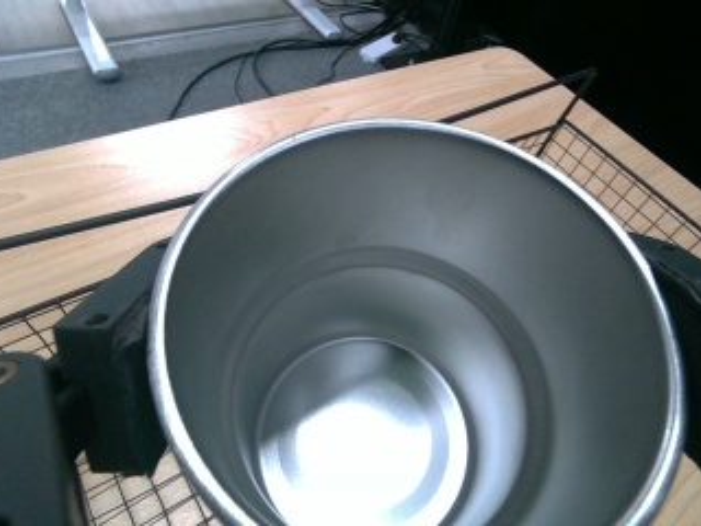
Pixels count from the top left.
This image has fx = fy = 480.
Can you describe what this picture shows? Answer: An empty metal cup is held between black gripper fingers above a black wire basket on a light wooden table, with a grey floor and cables behind it.
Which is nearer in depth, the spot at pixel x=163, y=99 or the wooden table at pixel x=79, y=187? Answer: wooden table at pixel x=79, y=187
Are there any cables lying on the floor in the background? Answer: Yes, dark cables.
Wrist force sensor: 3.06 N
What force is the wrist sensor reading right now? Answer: 3.06 N
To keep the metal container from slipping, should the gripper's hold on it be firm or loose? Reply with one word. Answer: Firm
